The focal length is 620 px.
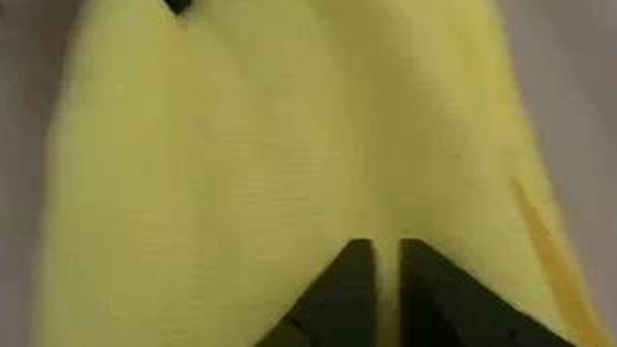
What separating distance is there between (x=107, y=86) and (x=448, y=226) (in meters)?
0.082

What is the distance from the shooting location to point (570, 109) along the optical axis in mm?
157

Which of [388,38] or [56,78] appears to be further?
[56,78]

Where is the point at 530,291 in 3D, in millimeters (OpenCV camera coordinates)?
(43, 23, 117)

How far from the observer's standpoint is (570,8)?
6.80 inches

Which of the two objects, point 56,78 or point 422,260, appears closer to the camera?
point 422,260

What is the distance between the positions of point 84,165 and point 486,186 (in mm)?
85

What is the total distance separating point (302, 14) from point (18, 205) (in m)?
0.084

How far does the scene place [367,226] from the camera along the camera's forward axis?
131mm

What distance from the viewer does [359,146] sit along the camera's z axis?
0.457 feet

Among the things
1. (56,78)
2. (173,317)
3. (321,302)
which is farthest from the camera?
(56,78)

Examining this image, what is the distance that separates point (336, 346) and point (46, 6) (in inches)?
6.06

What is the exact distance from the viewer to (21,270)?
14.3cm

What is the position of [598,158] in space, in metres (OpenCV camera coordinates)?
(0.072, -0.004, 0.149)

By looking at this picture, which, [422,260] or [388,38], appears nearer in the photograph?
[422,260]

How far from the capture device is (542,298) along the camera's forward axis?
0.118 m

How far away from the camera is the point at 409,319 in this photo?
0.095 meters

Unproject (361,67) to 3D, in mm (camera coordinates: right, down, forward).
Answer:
(13, -26, 147)

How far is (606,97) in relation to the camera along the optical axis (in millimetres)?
158

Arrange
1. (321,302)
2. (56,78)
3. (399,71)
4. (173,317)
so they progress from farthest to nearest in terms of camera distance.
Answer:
(56,78) > (399,71) > (173,317) > (321,302)

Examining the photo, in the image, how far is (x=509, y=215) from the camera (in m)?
0.125

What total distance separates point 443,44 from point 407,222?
0.156 feet

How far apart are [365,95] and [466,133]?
26 millimetres
